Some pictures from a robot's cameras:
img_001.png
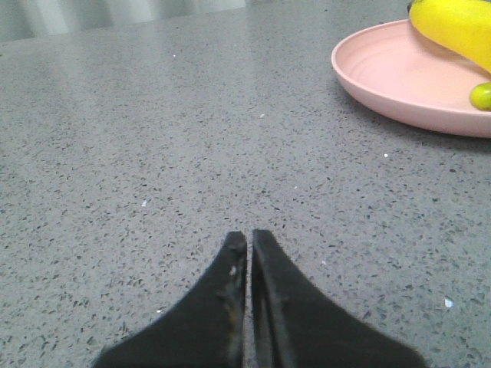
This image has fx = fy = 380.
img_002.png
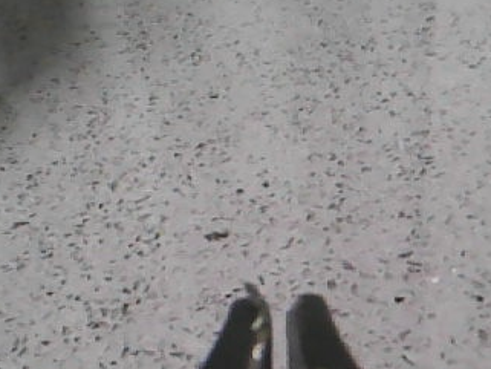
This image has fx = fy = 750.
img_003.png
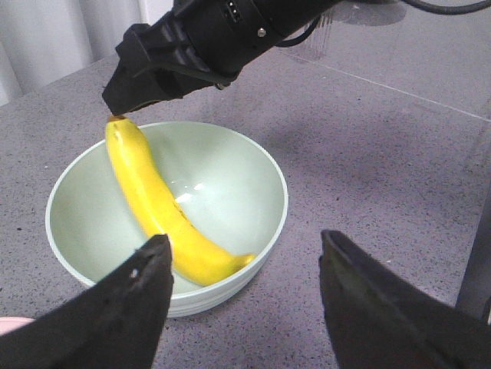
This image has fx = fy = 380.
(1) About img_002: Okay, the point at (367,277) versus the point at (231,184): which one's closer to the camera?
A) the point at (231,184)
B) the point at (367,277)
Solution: B
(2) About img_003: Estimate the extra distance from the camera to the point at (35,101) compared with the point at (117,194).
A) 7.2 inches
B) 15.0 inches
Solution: A
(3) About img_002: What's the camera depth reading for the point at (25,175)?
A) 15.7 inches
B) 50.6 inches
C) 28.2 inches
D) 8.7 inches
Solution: D
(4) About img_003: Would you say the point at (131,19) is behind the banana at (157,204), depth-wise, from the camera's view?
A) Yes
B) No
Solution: A
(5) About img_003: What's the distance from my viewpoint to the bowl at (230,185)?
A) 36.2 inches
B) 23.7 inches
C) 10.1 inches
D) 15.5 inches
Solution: D
